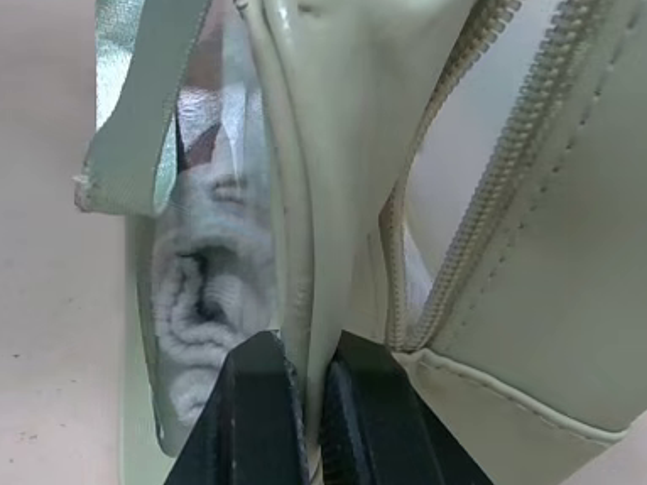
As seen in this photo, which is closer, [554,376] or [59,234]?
[554,376]

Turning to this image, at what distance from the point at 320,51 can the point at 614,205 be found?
0.154 feet

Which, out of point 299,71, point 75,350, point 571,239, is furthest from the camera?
point 75,350

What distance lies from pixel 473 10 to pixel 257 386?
0.053 meters

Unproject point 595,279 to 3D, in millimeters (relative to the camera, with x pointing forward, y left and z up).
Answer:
(101, -39, -6)

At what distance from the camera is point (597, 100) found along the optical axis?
8.7 centimetres

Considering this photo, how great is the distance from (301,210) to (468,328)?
0.043 meters

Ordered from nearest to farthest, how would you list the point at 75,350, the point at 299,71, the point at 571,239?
the point at 299,71 → the point at 571,239 → the point at 75,350

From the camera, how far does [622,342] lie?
10.7 cm

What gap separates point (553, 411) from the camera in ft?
0.382

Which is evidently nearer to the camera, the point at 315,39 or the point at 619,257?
the point at 315,39

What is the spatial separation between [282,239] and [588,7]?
0.144 feet

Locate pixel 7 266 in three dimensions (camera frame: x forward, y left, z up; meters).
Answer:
(0.202, 0.101, -0.007)

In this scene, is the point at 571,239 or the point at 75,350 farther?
the point at 75,350

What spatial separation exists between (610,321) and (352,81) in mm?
57

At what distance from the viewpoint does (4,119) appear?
24.4 cm

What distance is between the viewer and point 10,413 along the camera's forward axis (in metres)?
0.171

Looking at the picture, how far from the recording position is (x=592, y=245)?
3.85 inches

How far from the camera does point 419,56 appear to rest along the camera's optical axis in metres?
0.081

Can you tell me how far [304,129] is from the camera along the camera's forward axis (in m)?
0.073

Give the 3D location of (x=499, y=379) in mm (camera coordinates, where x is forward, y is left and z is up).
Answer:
(113, -28, -23)

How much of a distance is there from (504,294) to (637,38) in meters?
0.038

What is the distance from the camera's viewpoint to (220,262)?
162mm
